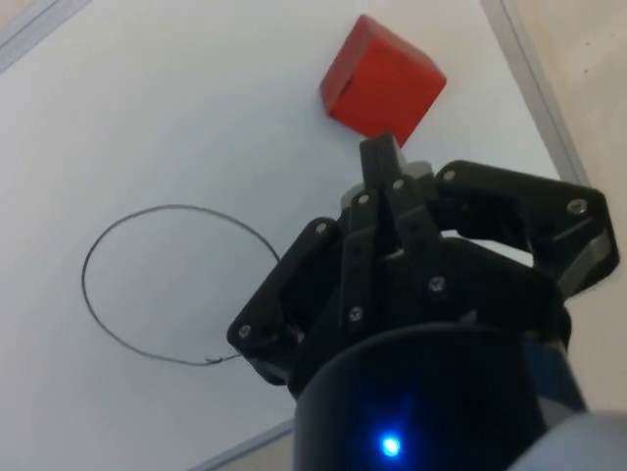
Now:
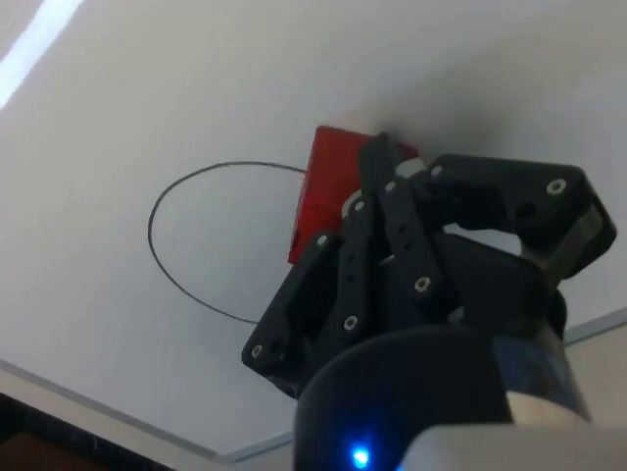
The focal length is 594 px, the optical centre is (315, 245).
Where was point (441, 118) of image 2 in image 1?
[330, 190]
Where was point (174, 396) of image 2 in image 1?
[50, 440]
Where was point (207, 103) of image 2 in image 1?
[169, 160]
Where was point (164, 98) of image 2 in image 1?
[136, 152]
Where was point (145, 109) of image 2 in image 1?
[118, 158]
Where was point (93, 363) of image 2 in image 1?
out of view
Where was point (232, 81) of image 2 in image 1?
[192, 147]
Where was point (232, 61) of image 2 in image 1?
[196, 133]
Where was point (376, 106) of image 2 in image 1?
[289, 177]
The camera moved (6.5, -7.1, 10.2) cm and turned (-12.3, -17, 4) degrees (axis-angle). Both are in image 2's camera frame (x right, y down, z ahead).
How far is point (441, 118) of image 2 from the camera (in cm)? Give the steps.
Same point in image 1: (330, 190)
Lens distortion: small
Without the rotation = (330, 190) rotated by (12.3, 17, -4) degrees = (510, 41)
Shift in y = 41 - 118 = -77 px
Pixels from centre = 41 - 245 = -204 px
Depth = (focal length * move down - pixels from centre * move ahead) / shift = (594 * (-7.1) - (-204) * 10.2) / (-77) = (-4217.4 - (-2080.8)) / (-77) = -2136.6 / (-77) = 27.7 cm
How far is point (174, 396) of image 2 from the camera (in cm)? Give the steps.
Same point in image 1: (50, 440)
Lens distortion: small
Without the rotation = (50, 440) rotated by (12.3, 17, -4) degrees = (257, 306)
Shift in y = 306 - 396 = -90 px
Pixels from centre = 306 - 245 = 61 px
Depth = (focal length * move down - pixels from centre * move ahead) / shift = (594 * (-7.1) - 61 * 10.2) / (-90) = (-4217.4 - 622.2) / (-90) = -4839.6 / (-90) = 53.8 cm
